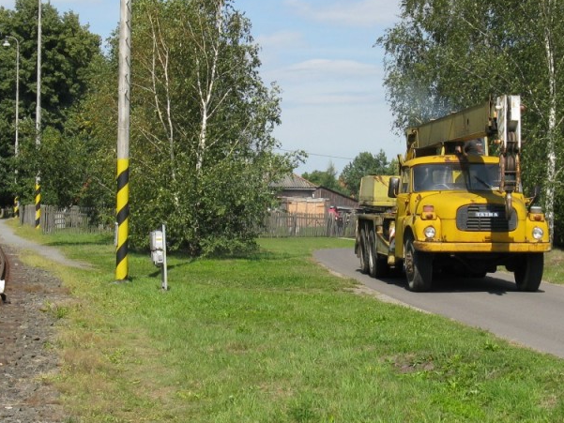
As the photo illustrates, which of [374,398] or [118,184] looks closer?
[374,398]

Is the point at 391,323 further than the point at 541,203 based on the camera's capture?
No

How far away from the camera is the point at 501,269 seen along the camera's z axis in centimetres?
2579

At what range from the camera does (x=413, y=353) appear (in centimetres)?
1036

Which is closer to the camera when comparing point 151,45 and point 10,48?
point 151,45

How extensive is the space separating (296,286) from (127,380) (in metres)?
10.1

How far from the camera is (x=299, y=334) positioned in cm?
1223

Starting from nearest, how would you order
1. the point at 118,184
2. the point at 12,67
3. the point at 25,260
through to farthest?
the point at 118,184 < the point at 25,260 < the point at 12,67

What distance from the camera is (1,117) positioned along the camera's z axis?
72.3 meters

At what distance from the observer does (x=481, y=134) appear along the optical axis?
57.6ft

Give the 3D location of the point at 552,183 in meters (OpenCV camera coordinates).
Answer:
(7.99, -0.83, 28.56)

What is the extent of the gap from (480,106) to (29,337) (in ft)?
30.1

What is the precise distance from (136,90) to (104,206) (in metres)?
7.47

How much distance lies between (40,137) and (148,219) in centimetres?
1575

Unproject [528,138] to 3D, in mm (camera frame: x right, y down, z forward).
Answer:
(7637, -2263, 29890)

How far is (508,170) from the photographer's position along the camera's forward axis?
663 inches

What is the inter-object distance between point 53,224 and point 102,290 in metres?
30.8

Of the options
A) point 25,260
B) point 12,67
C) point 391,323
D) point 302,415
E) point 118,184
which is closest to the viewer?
point 302,415

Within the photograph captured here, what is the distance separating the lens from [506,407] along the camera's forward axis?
790 centimetres

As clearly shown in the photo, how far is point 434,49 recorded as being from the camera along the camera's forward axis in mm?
35339

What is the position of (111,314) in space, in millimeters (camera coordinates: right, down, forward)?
(-2585, 1562, 14961)

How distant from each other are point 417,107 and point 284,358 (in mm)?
28023

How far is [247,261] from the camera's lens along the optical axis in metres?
27.2
